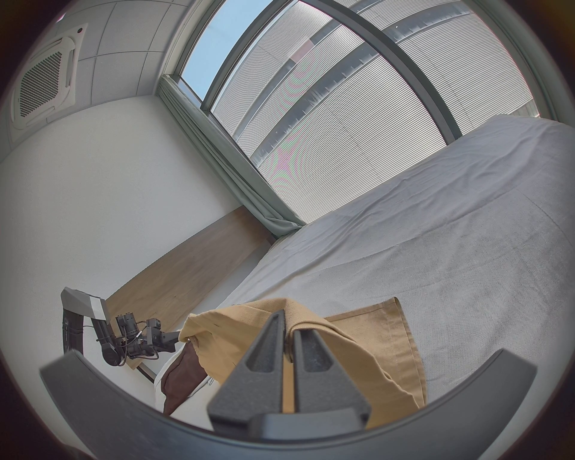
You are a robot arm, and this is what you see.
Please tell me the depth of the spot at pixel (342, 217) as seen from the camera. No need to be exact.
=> 0.83 m.
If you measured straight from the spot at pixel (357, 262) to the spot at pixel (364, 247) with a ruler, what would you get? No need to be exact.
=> 0.07 m.
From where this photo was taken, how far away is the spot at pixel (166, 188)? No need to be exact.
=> 1.05 m.
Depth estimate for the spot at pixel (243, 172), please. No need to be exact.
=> 1.25 m.
